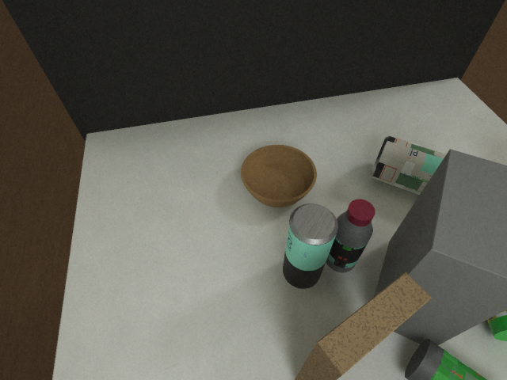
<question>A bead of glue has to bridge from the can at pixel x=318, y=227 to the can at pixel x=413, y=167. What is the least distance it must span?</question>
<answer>17.2 centimeters</answer>
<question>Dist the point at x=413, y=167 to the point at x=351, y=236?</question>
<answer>18.7 centimeters</answer>
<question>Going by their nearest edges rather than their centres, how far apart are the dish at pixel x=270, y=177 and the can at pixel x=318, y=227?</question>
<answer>7.2 centimeters</answer>
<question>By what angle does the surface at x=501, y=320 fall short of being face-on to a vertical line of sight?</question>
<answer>71 deg</answer>
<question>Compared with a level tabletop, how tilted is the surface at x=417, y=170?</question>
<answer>49 deg</answer>
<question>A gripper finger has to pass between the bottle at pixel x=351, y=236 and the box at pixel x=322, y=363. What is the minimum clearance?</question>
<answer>8.2 centimeters</answer>
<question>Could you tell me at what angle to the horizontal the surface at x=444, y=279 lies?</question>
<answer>90 deg</answer>
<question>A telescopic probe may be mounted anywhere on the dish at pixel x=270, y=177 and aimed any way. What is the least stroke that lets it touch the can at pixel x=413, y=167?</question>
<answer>9.0 centimeters</answer>
